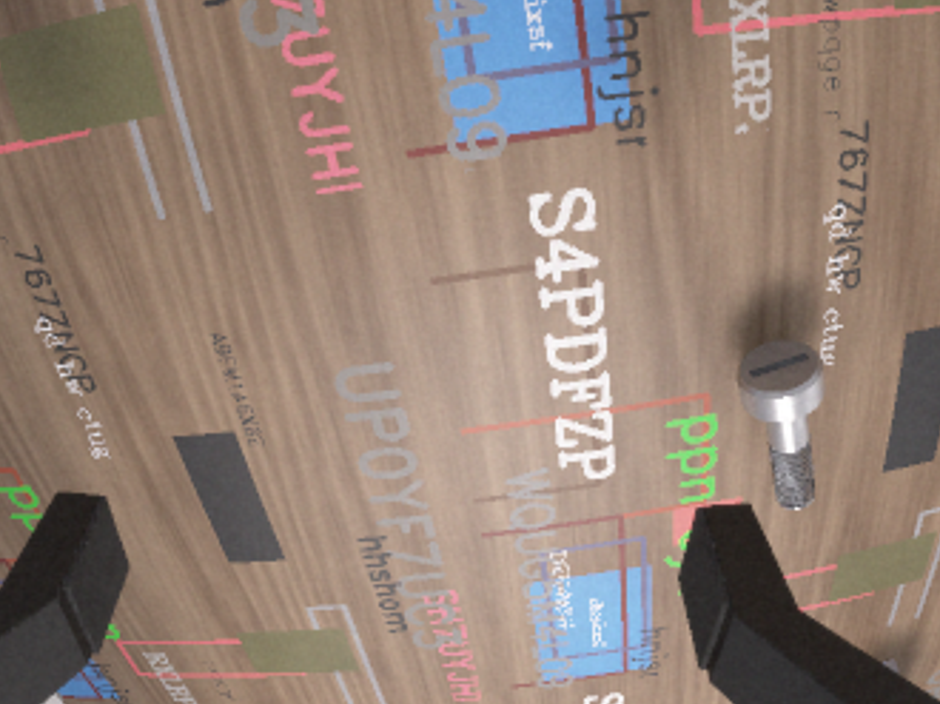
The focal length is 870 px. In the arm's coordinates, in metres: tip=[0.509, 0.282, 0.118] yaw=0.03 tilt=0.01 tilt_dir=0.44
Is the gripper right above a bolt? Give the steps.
Bolt: at (781, 400)
Going straight down, the gripper lands at: (410, 325)
Gap right in the image ≈ 0.091 m
Gap up in the image ≈ -0.010 m
Image right, in the arm's axes = (cos(yaw), sin(yaw)) = (cos(0.03), sin(0.03)) = (1.000, 0.030)
Image up, in the arm's axes = (-sin(yaw), cos(yaw)) = (-0.030, 1.000)
Move = gap right × image right + gap up × image up = 0.091 × (1.000, 0.030) + (-0.010) × (-0.030, 1.000) = (0.091, -0.007) m
Target = tip + move = (0.509, 0.282) + (0.091, -0.007) = (0.600, 0.275) m
Length of the move = √(0.091² + (-0.007)²) = 0.091 m
Lined up (within 0.02 m)? 0.091 ≥ 0.02, so no
